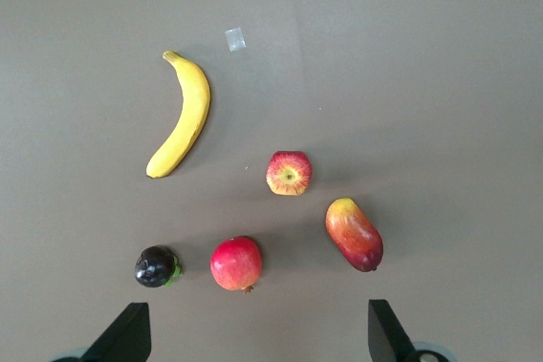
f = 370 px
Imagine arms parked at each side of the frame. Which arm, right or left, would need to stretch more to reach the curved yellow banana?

right

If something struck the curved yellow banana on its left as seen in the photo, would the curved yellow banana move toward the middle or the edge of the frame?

the middle

